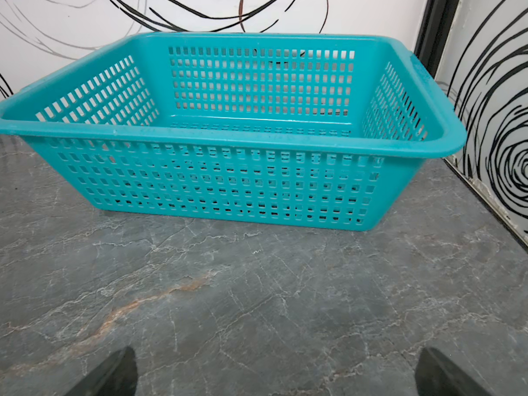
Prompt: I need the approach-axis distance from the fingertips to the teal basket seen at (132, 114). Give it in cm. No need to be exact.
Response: 31

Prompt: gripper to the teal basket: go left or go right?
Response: left

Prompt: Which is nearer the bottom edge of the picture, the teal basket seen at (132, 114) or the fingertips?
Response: the fingertips

